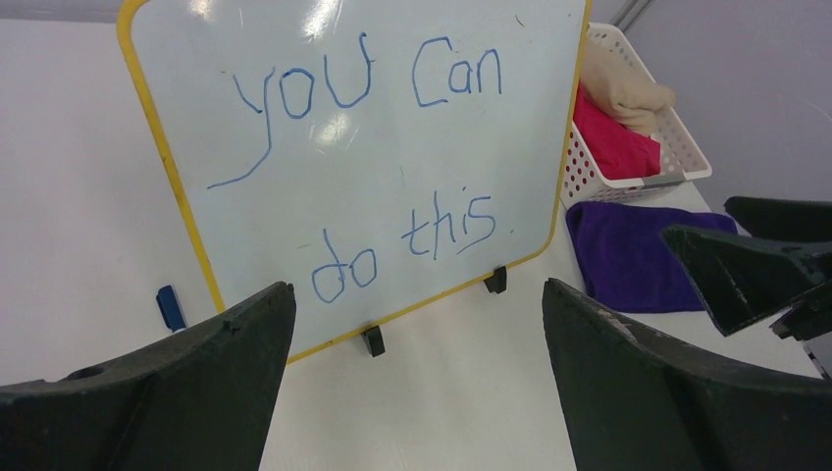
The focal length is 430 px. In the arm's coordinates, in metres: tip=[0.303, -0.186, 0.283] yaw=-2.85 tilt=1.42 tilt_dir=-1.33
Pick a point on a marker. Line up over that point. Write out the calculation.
Marker: at (166, 298)
Where the gripper would land: (329, 407)
Error right in the picture ≈ -0.151 m
Error up in the picture ≈ 0.082 m
Picture right, in the arm's axes = (cos(yaw), sin(yaw)) = (cos(-2.85), sin(-2.85)) = (-0.958, -0.287)
Picture up, in the arm's axes = (-sin(yaw), cos(yaw)) = (0.287, -0.958)
Move = error right × picture right + error up × picture up = -0.151 × (-0.958, -0.287) + 0.082 × (0.287, -0.958) = (0.168, -0.035) m
Target = tip + move = (0.303, -0.186) + (0.168, -0.035) = (0.471, -0.221) m
Length of the move = √(0.168² + (-0.035)²) = 0.172 m
Lined up before moving (within 0.02 m)? 0.172 ≥ 0.02, so no
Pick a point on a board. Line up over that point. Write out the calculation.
Board: at (359, 120)
Where the gripper would land: (329, 407)
Error right in the picture ≈ -0.017 m (measured parallel to the ground, though from here the point appears right of the landing spot)
Error up in the picture ≈ 0.162 m
Picture right, in the arm's axes = (cos(yaw), sin(yaw)) = (cos(-2.85), sin(-2.85)) = (-0.958, -0.287)
Picture up, in the arm's axes = (-sin(yaw), cos(yaw)) = (0.287, -0.958)
Move = error right × picture right + error up × picture up = -0.017 × (-0.958, -0.287) + 0.162 × (0.287, -0.958) = (0.063, -0.150) m
Target = tip + move = (0.303, -0.186) + (0.063, -0.150) = (0.366, -0.336) m
Length of the move = √(0.063² + (-0.150)²) = 0.163 m
Lined up before moving (within 0.02 m)? 0.163 ≥ 0.02, so no
